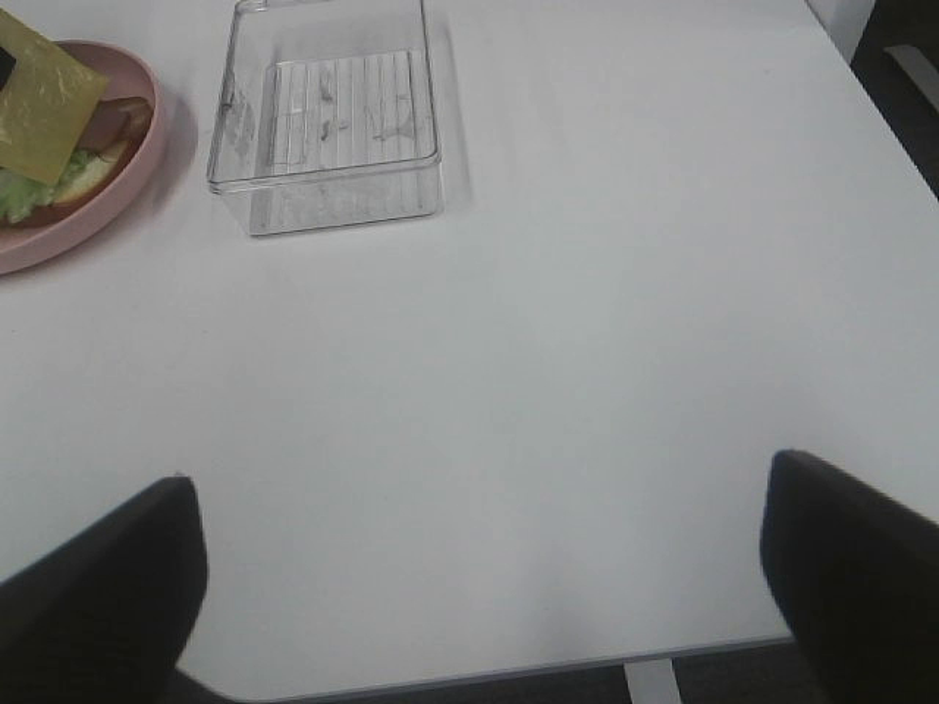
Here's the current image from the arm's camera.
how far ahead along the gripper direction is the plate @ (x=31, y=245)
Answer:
About 0.314 metres.
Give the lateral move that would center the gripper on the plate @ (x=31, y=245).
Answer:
Left: 0.243 metres.
